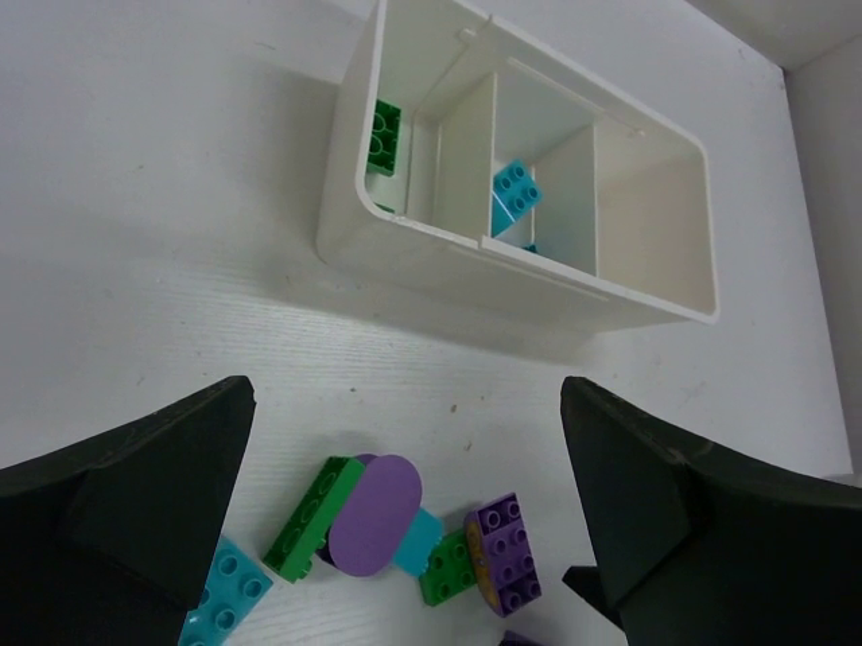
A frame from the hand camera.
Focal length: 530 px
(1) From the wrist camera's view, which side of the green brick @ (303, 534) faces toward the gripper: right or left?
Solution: right
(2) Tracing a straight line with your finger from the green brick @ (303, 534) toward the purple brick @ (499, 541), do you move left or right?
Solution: right
